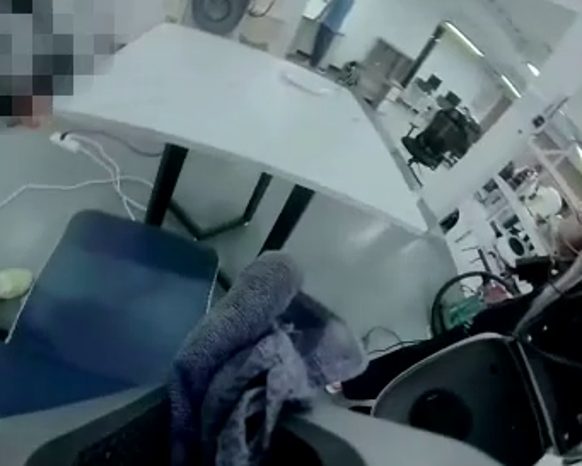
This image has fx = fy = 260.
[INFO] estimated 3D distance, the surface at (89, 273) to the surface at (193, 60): 56 cm
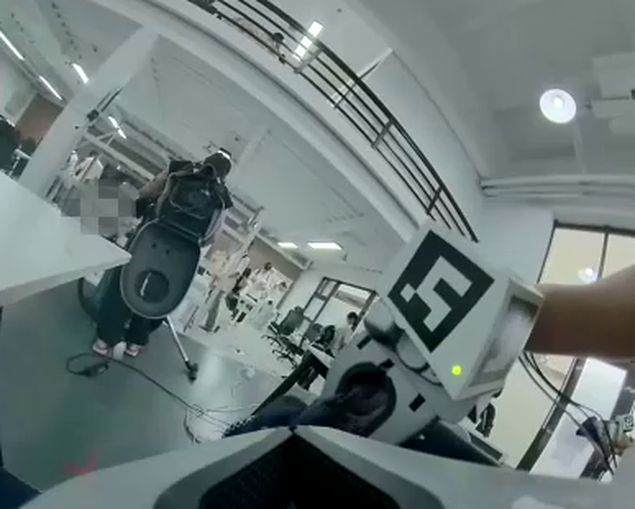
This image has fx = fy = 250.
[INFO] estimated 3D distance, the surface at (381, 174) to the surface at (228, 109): 212 cm
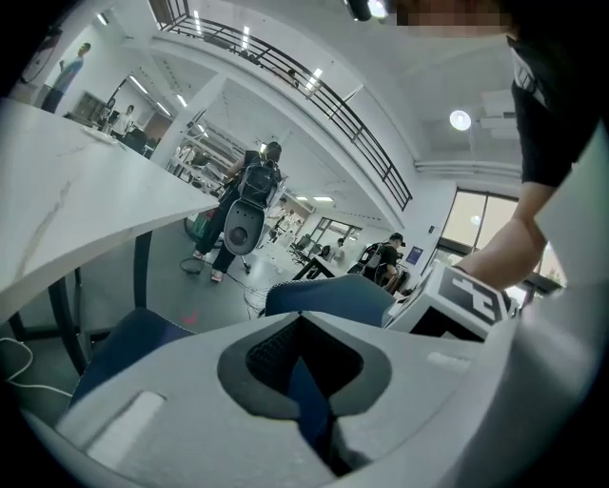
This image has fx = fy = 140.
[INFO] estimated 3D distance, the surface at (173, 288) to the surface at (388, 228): 485 cm
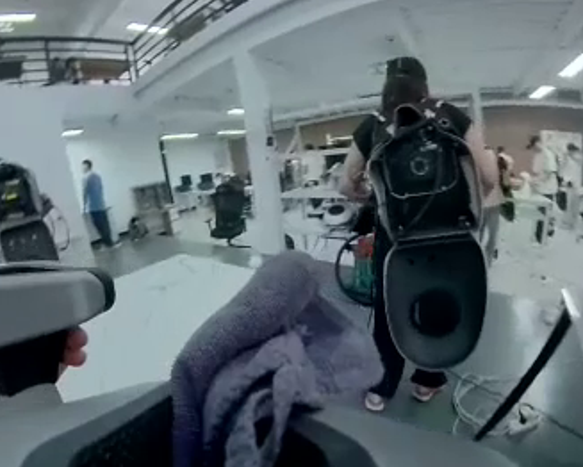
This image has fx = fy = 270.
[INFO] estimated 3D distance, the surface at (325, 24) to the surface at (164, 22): 290 cm
